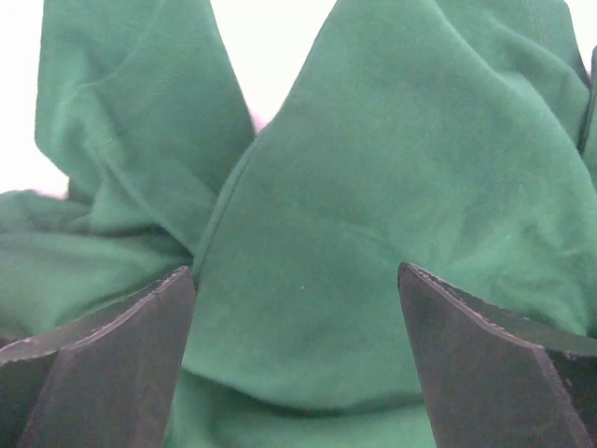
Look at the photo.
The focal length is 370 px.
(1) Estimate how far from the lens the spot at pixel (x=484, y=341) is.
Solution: 3.1in
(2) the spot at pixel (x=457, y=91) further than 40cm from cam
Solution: No
